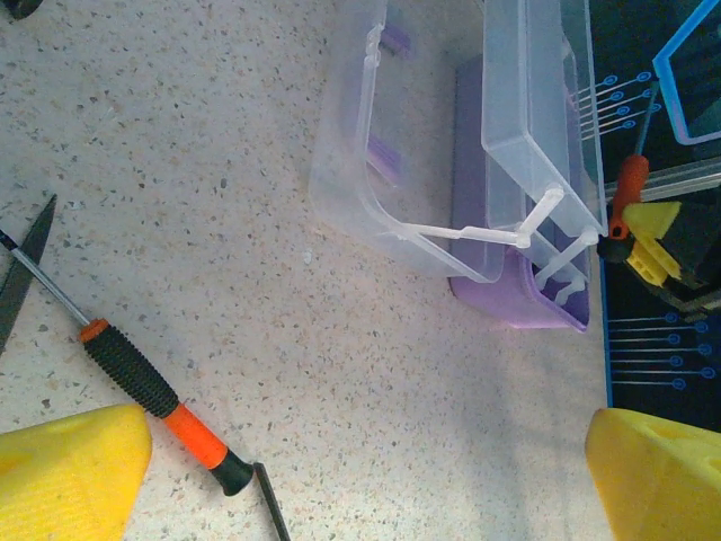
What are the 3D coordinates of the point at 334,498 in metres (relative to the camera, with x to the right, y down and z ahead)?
(-0.015, 0.128, 0.245)

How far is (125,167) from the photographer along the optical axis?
7.30 inches

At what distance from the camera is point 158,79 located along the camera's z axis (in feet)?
0.663

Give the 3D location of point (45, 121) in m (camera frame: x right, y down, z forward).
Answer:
(-0.120, -0.057, 0.165)

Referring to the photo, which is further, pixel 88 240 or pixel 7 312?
pixel 88 240

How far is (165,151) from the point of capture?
199 millimetres

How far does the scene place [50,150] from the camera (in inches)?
6.49

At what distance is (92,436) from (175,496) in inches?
4.99

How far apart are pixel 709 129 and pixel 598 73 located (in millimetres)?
229

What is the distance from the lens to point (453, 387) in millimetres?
354

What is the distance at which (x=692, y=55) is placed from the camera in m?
0.584

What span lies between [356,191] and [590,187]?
0.511 ft

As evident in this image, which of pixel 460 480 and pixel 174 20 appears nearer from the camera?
pixel 174 20

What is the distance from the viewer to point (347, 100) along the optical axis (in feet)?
0.828

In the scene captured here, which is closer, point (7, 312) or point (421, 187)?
point (7, 312)

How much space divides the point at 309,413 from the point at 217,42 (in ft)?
0.671

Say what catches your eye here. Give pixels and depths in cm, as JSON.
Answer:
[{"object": "orange-black screwdriver", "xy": [147, 389], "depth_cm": 16.8}]

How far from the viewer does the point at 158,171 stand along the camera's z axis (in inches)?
7.70
